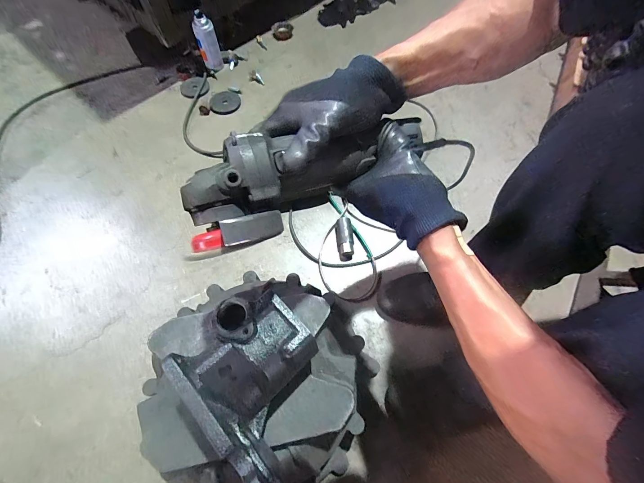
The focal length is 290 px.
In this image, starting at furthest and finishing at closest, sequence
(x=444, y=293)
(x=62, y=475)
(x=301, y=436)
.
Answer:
1. (x=62, y=475)
2. (x=301, y=436)
3. (x=444, y=293)

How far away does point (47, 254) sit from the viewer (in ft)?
2.129

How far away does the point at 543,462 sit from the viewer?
20.2 cm

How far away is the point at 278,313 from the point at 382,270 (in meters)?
0.373

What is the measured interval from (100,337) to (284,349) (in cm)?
51.0

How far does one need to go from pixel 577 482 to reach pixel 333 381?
0.862 feet

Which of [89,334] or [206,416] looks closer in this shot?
[206,416]

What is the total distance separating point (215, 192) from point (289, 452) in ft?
1.098

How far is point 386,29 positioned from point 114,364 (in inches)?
61.96

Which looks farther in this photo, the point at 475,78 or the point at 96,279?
the point at 96,279

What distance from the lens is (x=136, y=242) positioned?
2.232ft

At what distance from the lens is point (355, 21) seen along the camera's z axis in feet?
3.613

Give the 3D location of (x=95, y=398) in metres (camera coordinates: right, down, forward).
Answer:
(-0.425, 0.295, 0.543)

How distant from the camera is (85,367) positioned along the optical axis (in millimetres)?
569

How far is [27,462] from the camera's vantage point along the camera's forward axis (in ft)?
1.602

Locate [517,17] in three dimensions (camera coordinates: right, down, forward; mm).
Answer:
(188, -215, 278)

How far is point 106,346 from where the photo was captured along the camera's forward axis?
59.0cm

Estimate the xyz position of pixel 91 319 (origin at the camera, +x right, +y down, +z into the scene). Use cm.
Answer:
(-48.6, 16.4, 61.1)

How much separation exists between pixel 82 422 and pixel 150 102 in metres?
0.815

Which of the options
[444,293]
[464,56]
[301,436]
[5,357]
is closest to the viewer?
[444,293]

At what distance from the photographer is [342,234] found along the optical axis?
0.651 m

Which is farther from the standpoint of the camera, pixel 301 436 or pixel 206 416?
pixel 301 436

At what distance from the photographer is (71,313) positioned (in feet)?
1.994
